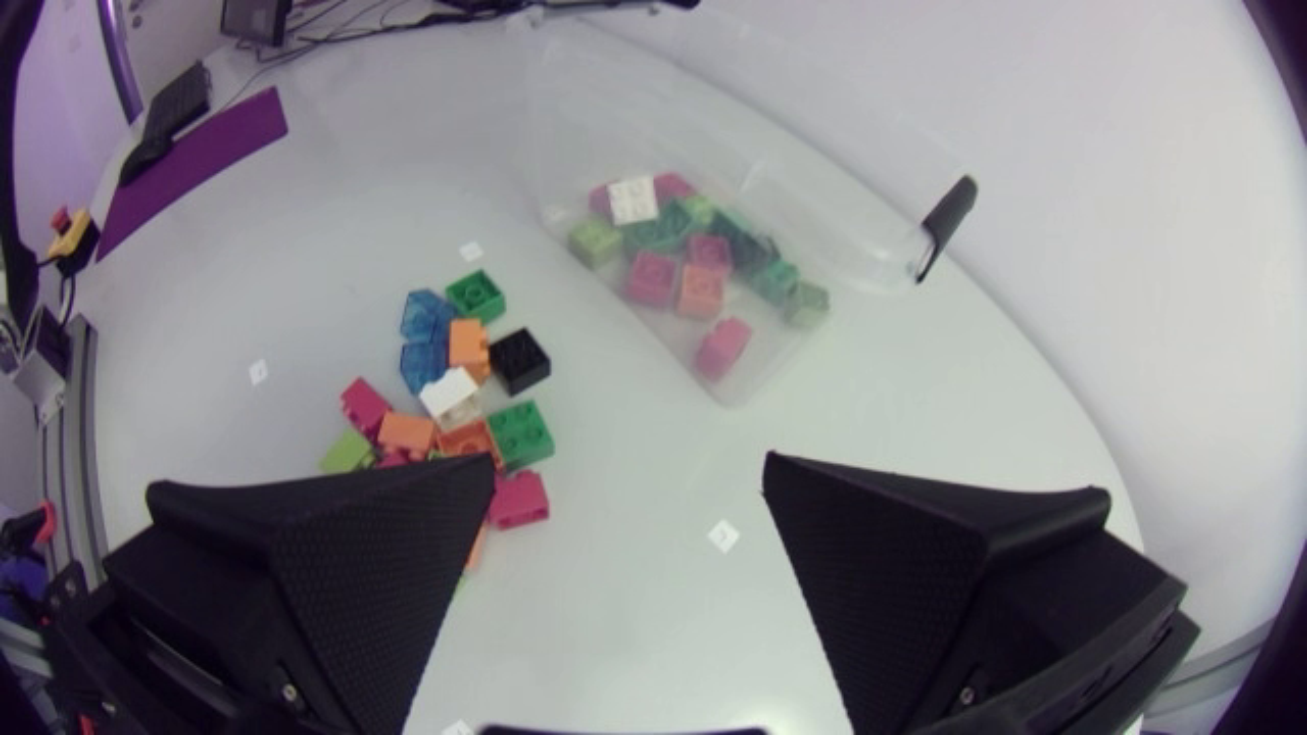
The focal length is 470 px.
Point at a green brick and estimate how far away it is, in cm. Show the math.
Pixel: (519, 429)
Opposite edges: (497, 445), (544, 425)
Size in the image = √((544 − 497)² + (445 − 425)²) = 51 px
Physical size ≈ 2.9 cm
Distance from the camera = focal length × physical size / size in the image = 470 × 2.9 / 51 = 26.7 cm
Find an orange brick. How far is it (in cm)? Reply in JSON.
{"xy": [405, 437], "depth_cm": 23.2}
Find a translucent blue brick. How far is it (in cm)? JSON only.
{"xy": [423, 354], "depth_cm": 26.7}
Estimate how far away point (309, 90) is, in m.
0.507
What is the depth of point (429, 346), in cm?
27.0
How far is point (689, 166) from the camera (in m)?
0.206
